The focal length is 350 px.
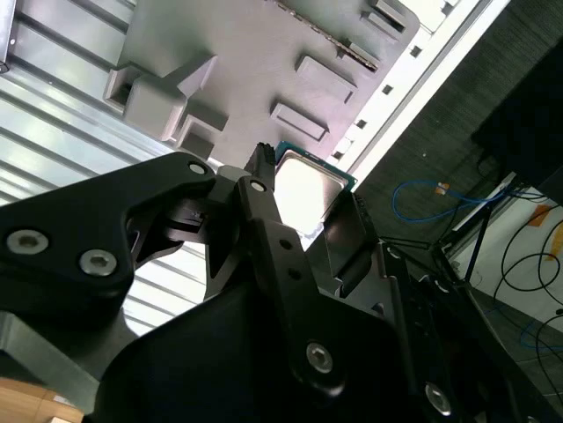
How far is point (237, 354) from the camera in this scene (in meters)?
0.07

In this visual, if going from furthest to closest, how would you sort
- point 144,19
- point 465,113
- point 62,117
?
point 465,113 > point 62,117 > point 144,19

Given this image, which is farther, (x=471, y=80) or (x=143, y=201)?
(x=471, y=80)

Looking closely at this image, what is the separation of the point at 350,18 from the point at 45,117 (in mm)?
312

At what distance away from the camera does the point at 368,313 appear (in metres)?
0.09

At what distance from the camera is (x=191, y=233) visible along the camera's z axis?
112 millimetres

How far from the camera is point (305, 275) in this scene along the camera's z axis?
0.08 m

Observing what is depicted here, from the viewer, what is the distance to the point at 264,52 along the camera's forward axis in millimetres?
310

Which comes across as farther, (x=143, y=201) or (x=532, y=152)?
(x=532, y=152)

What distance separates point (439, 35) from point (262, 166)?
0.27 metres

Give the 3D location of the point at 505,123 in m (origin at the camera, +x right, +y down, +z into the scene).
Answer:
(0.736, -0.281, 1.130)

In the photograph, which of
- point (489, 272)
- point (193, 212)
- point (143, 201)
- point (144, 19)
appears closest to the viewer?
point (143, 201)

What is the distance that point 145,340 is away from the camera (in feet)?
0.20

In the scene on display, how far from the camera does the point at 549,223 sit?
4.195 feet

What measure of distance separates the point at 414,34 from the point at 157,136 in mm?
240

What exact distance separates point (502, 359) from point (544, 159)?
109.4 cm

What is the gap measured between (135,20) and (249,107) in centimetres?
12.1

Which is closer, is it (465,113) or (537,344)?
(465,113)

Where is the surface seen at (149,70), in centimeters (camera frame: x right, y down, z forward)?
(-12.2, -12.8, 32.0)

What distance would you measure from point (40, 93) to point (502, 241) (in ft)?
4.90

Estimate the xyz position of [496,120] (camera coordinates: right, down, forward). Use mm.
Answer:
(729, -301, 1166)

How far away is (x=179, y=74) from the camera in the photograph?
9.03 inches

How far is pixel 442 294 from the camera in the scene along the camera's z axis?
0.365 ft
